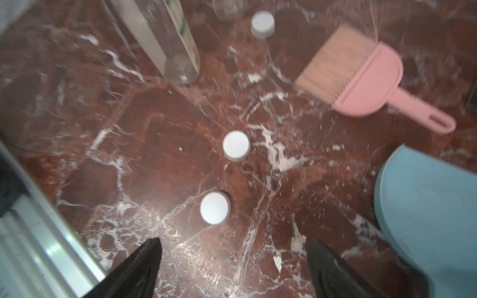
What depth does the camera see the white cap at (216, 202) at? A rough figure will do. Reply in plain English.
The depth is 9 inches.

